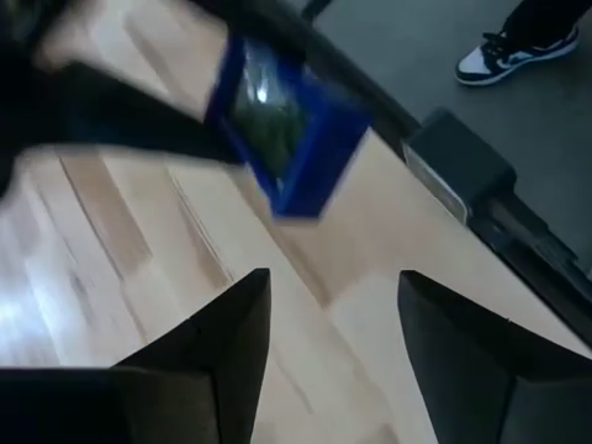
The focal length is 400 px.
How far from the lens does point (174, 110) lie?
0.443 feet

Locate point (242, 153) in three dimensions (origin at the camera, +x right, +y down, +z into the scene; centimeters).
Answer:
(-1.6, -2.1, 12.1)

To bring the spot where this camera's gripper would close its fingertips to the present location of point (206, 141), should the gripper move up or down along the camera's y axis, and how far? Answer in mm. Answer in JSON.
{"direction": "up", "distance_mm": 46}

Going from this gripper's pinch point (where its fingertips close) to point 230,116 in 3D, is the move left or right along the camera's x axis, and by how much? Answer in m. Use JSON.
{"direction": "left", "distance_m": 0.032}

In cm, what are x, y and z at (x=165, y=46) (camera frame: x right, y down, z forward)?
(-11.3, -15.2, 34.7)

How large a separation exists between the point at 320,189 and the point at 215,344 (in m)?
0.05

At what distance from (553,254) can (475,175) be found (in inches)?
1.86

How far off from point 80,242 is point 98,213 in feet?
0.10

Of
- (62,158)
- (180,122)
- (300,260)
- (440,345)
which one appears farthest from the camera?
(62,158)

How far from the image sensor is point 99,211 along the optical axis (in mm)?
347

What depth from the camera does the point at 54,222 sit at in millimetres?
372

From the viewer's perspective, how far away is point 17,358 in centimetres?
36.2

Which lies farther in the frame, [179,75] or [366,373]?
[179,75]

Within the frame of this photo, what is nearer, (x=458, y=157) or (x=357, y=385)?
(x=458, y=157)

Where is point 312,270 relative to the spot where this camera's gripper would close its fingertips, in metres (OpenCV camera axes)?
(0.000, 0.010, 0.141)

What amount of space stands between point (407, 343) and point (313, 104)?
0.205 ft

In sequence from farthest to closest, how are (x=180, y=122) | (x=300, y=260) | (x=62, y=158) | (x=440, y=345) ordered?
(x=62, y=158), (x=300, y=260), (x=180, y=122), (x=440, y=345)

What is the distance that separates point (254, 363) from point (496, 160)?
133mm

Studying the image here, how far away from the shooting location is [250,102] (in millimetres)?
121

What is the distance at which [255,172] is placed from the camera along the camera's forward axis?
0.11 meters

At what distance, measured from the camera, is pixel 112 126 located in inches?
4.65

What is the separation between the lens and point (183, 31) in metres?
0.34

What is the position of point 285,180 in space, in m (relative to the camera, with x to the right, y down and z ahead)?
(-0.003, -0.010, 0.102)

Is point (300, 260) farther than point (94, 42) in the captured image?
No

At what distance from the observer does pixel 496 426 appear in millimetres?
62

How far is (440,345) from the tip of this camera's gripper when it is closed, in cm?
3.5
